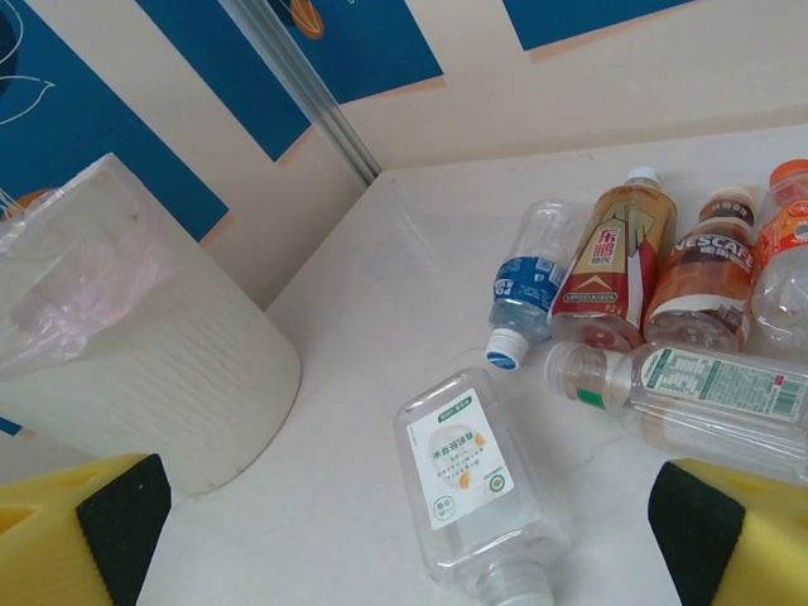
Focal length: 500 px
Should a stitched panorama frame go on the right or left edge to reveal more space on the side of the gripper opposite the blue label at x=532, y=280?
left
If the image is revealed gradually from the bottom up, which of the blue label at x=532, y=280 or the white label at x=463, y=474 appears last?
the blue label
